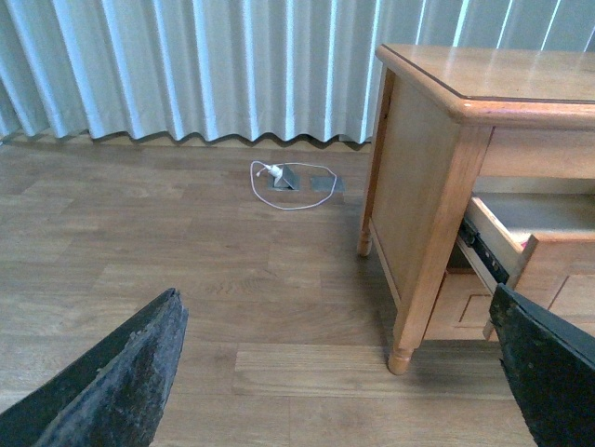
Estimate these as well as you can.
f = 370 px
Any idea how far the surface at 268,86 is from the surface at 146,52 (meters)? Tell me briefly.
The surface at 268,86 and the surface at 146,52 are 0.474 meters apart.

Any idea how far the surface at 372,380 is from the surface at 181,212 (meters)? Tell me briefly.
The surface at 372,380 and the surface at 181,212 are 0.754 meters apart.

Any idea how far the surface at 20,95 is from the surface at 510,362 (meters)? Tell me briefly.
The surface at 20,95 and the surface at 510,362 are 1.912 meters apart.

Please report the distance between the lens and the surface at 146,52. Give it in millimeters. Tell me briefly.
Seen from the camera, the surface at 146,52 lies at a depth of 1396 millimeters.

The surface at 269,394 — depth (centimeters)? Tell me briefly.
In camera coordinates, the surface at 269,394 has a depth of 65.4 centimeters.

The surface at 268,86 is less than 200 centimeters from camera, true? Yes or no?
yes

